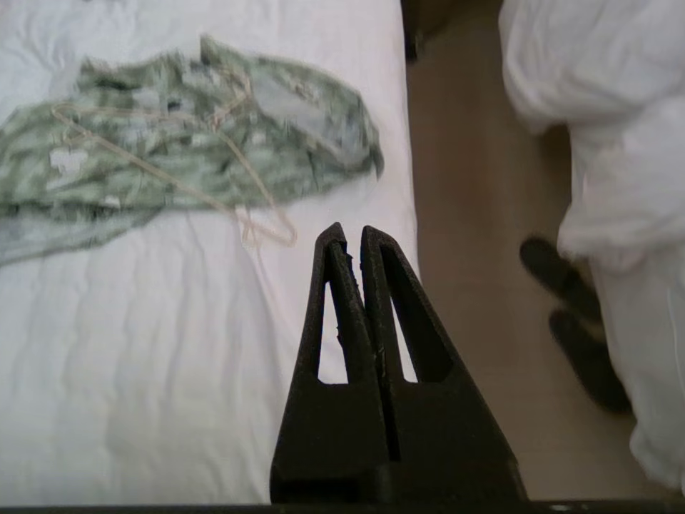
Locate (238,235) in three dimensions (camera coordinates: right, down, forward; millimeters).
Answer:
(-141, -29, 618)

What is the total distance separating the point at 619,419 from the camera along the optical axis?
111.1 centimetres

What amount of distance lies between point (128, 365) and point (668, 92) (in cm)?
91.3

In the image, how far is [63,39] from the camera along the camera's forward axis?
2.542 feet

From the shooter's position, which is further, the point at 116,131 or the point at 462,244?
the point at 462,244

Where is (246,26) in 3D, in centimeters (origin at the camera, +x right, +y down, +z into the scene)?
(-17.0, -40.6, 80.4)

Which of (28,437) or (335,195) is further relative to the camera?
(335,195)

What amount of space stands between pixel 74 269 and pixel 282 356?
11.77 inches

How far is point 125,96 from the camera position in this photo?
661 millimetres

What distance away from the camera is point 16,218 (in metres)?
0.61

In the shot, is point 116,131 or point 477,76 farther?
point 477,76

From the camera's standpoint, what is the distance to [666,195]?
69.5 centimetres

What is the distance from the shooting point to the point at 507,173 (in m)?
1.39

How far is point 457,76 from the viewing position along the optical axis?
155.0 centimetres

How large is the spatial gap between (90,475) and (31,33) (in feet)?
2.44

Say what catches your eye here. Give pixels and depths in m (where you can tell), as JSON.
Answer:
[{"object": "green-and-white shirt", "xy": [150, 157], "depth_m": 0.632}, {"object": "thin cream hanger", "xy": [185, 186]}]

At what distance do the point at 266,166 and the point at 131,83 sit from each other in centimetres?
24.8

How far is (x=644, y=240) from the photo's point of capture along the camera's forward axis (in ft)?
2.41
